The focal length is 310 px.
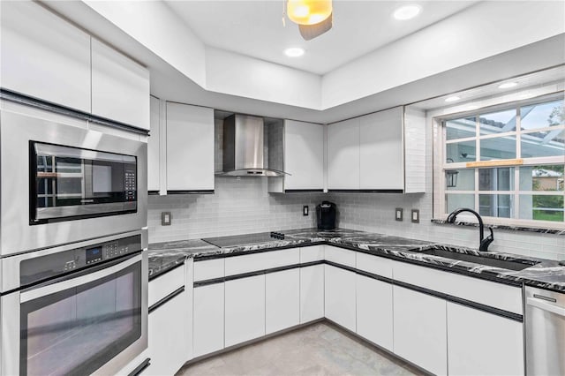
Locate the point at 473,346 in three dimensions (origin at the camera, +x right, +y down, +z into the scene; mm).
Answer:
(1242, 1030, 2033)

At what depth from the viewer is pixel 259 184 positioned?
3645 mm

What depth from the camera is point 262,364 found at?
2545 mm

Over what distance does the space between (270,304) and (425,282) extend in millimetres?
1354

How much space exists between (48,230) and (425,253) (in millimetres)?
2694

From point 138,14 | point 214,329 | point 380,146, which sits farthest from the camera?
point 380,146

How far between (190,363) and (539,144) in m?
3.22

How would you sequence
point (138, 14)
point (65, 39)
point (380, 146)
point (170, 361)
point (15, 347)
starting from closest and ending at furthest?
point (15, 347) < point (65, 39) < point (138, 14) < point (170, 361) < point (380, 146)

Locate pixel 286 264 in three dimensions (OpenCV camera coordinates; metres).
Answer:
(0.04, 0.73, 2.98)

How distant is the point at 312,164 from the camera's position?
364 cm

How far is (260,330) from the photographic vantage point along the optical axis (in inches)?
112

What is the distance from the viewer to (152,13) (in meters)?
1.71

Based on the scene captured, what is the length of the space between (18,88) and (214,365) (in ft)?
7.60

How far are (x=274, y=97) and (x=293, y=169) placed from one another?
98 centimetres

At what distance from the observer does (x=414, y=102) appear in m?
2.80

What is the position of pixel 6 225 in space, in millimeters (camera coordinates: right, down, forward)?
(-928, 126, 1052)

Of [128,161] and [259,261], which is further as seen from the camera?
[259,261]

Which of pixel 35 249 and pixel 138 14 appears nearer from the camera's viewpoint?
pixel 35 249

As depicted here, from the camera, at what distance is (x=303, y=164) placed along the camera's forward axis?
358 centimetres

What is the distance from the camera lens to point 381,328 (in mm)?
2658

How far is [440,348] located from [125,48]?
2.77m

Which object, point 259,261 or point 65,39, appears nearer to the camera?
point 65,39

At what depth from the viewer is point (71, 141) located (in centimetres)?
128
